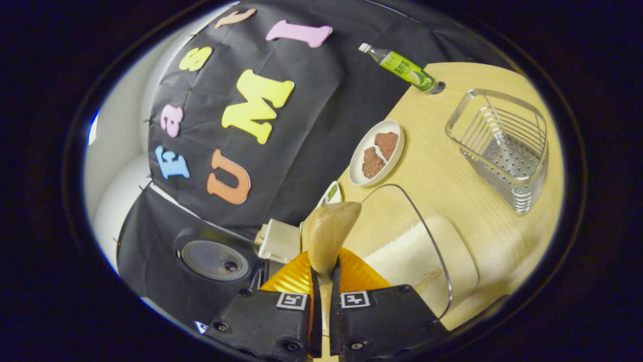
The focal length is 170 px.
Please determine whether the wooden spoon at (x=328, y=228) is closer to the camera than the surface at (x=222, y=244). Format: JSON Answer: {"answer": true}
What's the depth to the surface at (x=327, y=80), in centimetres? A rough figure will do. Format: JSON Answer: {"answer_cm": 52}
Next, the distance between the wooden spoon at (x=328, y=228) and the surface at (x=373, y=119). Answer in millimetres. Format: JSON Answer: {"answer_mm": 664}
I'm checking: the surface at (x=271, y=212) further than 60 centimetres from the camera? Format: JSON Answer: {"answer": true}
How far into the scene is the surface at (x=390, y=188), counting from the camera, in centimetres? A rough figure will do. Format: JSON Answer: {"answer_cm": 33}
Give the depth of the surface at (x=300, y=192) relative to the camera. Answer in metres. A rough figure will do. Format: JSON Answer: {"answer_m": 0.83}
